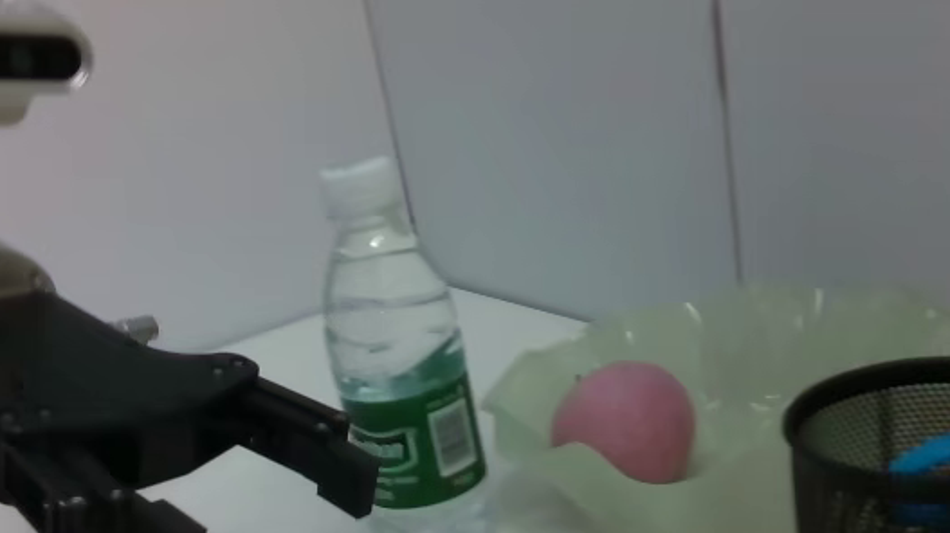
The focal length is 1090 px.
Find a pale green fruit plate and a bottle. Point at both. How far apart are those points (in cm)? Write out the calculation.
Pale green fruit plate: pixel (750, 346), depth ≈ 57.1 cm
Bottle: pixel (393, 328), depth ≈ 45.9 cm
Offset across the image ≈ 17.9 cm
Depth offset = 57.1 - 45.9 = 11.2 cm
Straight-line distance = √(offset across the image² + depth offset²) = √(17.9² + 11.2²) = 21.1 cm
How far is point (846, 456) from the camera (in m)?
0.354
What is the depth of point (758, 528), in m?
0.438
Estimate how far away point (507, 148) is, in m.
0.780
